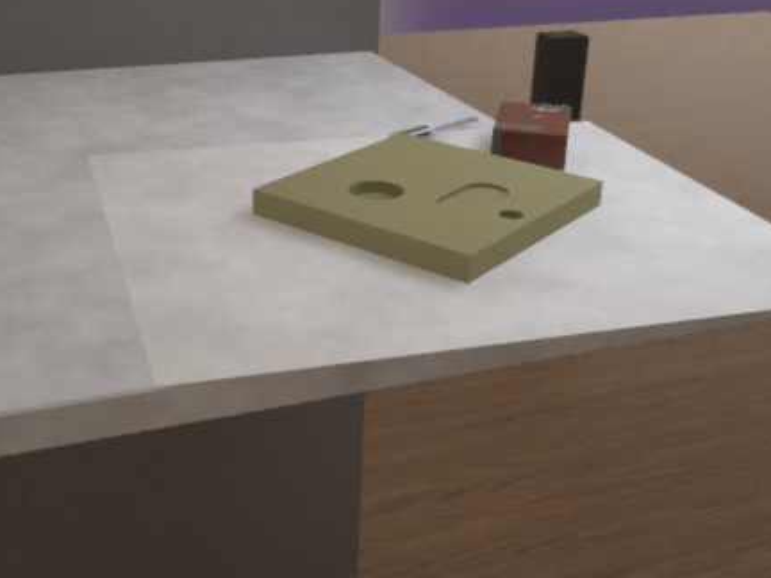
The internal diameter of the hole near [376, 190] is 4.7 cm.
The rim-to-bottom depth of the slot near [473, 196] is 0.4 cm.
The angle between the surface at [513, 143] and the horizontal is 90°.
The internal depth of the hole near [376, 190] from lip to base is 1.1 cm.
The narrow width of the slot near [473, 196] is 3.9 cm.
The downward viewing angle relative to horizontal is 25°.
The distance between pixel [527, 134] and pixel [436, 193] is 16.0 cm.
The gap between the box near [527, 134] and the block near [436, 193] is 2.3 cm.
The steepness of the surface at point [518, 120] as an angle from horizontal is 0°.
